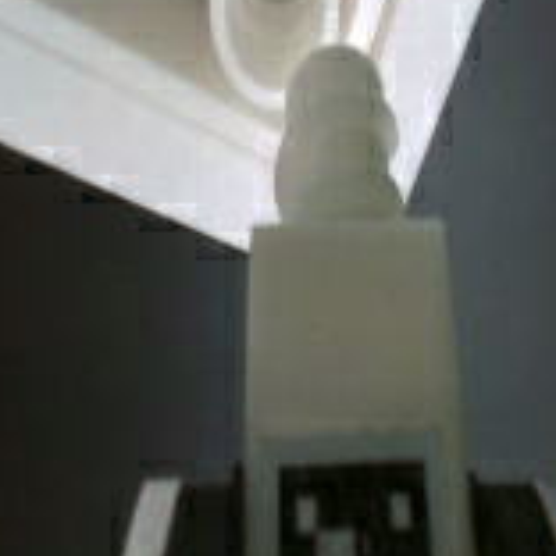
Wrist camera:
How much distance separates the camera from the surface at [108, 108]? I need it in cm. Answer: 15.1
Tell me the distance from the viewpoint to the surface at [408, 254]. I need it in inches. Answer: 3.1
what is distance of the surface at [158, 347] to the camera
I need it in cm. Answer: 22.8
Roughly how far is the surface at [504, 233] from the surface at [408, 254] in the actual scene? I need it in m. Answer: 0.146
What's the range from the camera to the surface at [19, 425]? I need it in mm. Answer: 245
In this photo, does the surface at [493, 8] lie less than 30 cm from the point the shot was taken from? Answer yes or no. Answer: Yes
